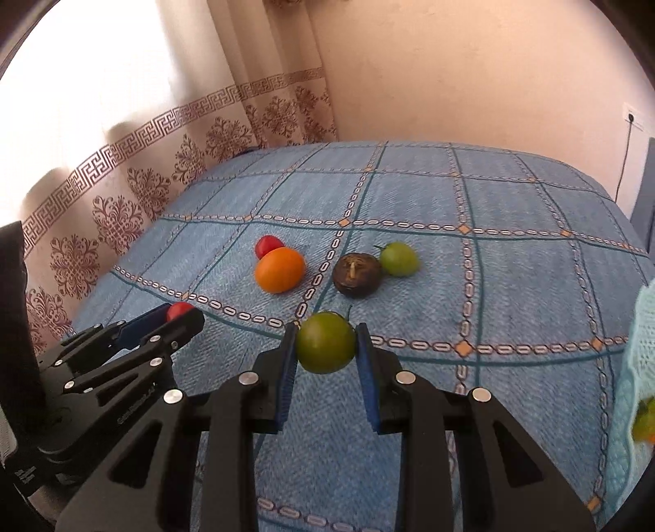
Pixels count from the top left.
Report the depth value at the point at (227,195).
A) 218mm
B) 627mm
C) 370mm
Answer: C
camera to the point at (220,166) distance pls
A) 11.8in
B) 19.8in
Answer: B
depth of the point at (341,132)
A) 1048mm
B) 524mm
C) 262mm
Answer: A
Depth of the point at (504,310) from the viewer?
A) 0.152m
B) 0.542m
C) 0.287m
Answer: A
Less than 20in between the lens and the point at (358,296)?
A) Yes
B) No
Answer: A
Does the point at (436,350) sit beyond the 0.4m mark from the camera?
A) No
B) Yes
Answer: A
